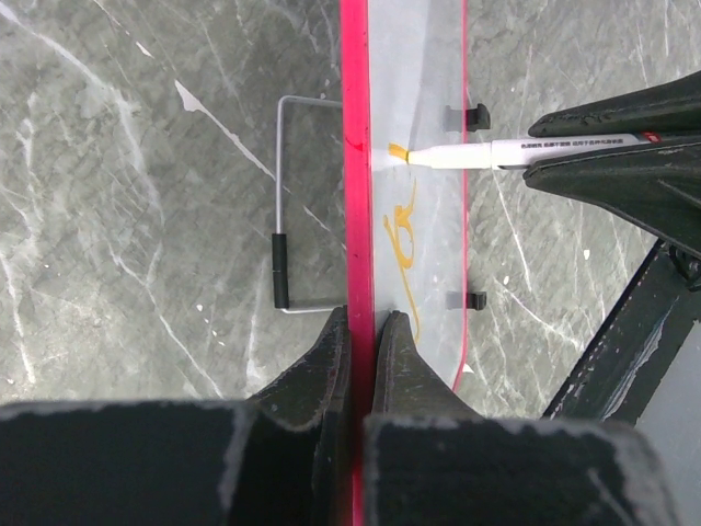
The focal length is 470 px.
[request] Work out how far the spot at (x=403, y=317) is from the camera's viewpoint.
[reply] Maybe 13.6 centimetres.
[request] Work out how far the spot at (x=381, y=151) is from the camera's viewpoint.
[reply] Maybe 13.0 centimetres.
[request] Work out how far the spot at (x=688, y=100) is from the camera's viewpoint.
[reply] Maybe 12.4 centimetres.
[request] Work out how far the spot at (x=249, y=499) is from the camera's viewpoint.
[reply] Maybe 3.9 centimetres.
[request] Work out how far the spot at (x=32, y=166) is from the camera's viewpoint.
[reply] Maybe 29.1 centimetres.
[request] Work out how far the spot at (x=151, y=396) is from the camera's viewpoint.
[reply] Maybe 32.4 centimetres.
